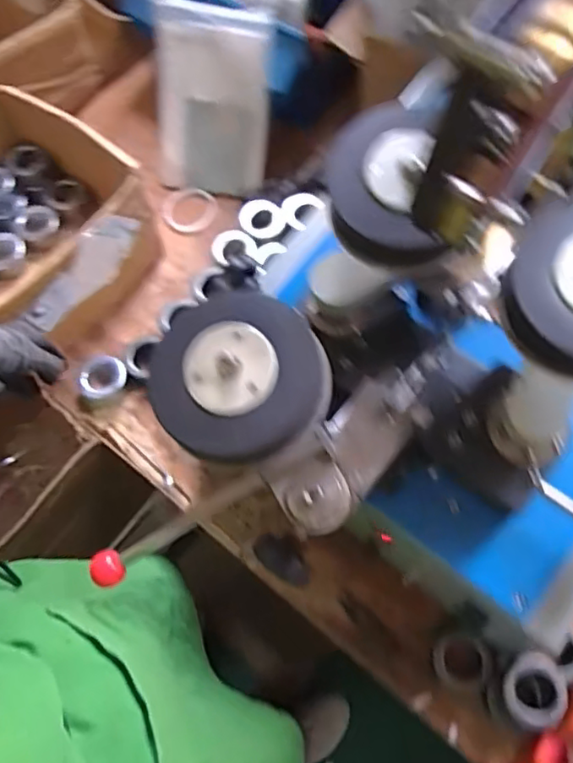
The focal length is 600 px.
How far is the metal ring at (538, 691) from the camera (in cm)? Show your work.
Edges: (534, 650), (534, 733)
Actual span ~ 9.2 cm
Span in pixels = 733 - 650 = 83 px
Depth = focal length * actual span / span in pixels = 600 * 9.2 / 83 = 66.5 cm
